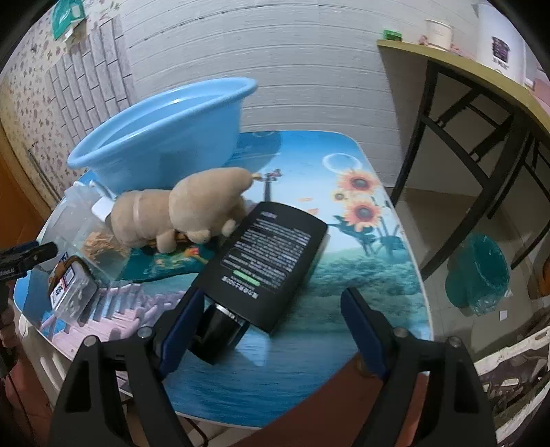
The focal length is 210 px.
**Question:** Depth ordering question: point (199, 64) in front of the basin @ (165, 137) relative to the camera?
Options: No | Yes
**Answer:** No

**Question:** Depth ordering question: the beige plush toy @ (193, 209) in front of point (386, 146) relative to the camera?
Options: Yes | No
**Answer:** Yes

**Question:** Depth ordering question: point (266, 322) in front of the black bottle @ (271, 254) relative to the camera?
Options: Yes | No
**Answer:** Yes

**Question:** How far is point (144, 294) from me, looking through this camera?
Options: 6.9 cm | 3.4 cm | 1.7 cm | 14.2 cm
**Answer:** 14.2 cm

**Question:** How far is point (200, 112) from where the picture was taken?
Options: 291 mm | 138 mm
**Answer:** 138 mm

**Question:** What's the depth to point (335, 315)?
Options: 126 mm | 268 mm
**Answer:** 126 mm

